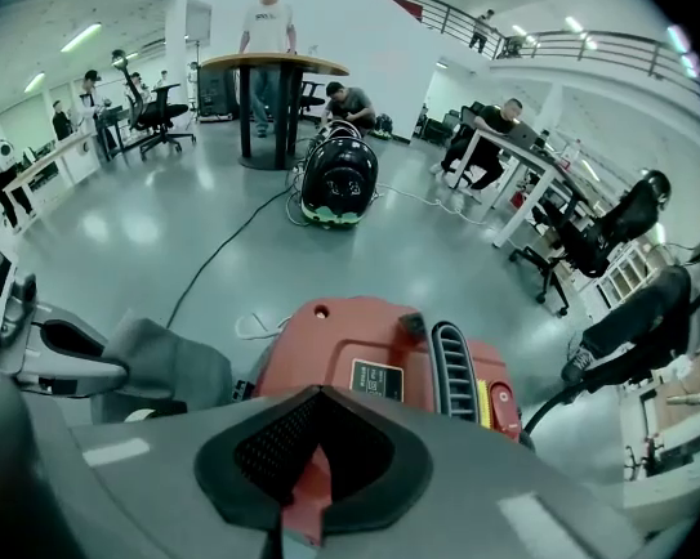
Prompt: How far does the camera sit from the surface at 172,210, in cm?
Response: 74 centimetres

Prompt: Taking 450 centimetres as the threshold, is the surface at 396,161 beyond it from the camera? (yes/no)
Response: No

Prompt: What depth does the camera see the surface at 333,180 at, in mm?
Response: 674 millimetres

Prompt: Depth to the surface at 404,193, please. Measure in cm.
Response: 144 centimetres

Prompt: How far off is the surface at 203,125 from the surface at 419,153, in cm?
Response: 346 centimetres

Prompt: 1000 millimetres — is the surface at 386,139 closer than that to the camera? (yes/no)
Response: No

